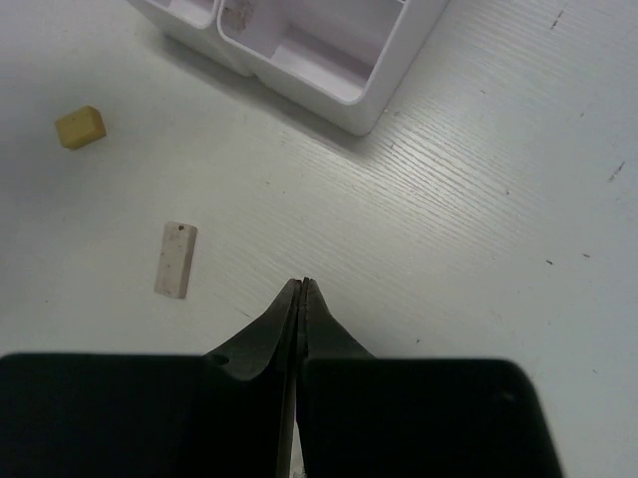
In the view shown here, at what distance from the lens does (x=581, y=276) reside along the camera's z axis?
245 millimetres

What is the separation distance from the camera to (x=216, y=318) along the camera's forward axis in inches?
11.49

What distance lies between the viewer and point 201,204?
0.963ft

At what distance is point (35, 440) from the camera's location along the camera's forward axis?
30mm

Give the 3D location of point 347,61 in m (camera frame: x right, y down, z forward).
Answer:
(0.019, -0.128, 0.270)

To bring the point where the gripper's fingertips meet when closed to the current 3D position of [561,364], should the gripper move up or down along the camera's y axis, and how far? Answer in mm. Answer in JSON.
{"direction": "down", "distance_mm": 60}

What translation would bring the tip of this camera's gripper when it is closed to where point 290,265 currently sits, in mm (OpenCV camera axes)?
(-14, -2, 131)

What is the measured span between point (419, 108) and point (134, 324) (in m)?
0.27

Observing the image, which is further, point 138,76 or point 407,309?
point 138,76

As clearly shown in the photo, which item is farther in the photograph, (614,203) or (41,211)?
(41,211)

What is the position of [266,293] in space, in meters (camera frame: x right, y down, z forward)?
(-0.038, 0.035, 0.284)

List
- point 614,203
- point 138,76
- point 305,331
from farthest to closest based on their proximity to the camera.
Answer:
1. point 138,76
2. point 614,203
3. point 305,331

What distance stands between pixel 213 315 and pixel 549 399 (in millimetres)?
236

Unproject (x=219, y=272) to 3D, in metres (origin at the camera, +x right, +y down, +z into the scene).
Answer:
(-0.074, 0.020, 0.291)

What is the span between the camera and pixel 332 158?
0.28 metres

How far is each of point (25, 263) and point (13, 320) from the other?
0.05 metres

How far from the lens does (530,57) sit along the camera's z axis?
251 mm

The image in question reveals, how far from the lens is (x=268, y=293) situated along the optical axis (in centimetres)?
28.4

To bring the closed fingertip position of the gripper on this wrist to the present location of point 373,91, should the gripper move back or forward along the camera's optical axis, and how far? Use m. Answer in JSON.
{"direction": "forward", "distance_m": 0.057}

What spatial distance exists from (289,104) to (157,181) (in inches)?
4.66

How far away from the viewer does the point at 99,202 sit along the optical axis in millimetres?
310

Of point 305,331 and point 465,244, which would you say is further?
point 465,244

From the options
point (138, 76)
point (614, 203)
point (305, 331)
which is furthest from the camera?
point (138, 76)

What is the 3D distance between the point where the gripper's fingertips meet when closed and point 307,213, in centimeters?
13.5

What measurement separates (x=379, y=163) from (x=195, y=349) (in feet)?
0.63

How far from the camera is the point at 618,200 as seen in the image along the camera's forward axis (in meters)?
0.24

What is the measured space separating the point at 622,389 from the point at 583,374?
0.02 meters
